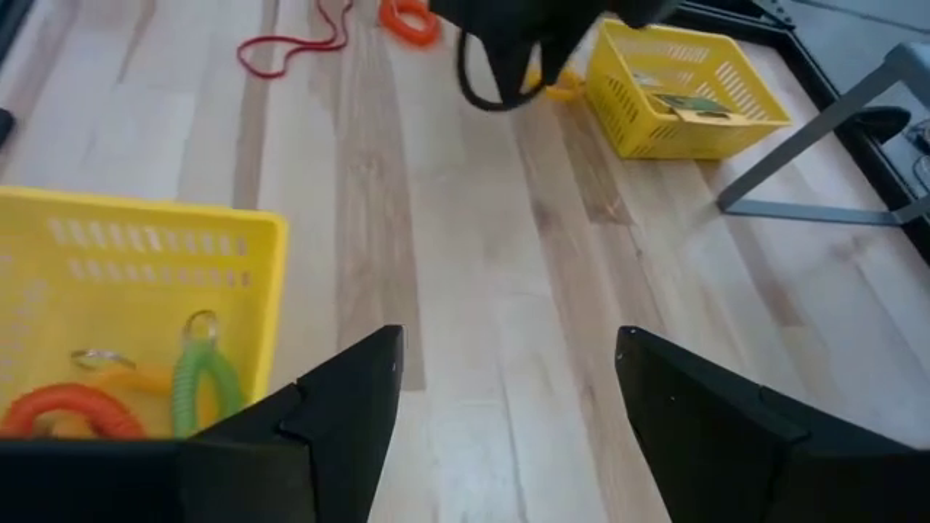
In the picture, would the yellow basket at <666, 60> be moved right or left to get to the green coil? left
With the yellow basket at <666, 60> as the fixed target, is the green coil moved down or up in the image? up
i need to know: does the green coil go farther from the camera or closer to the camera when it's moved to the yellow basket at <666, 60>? farther
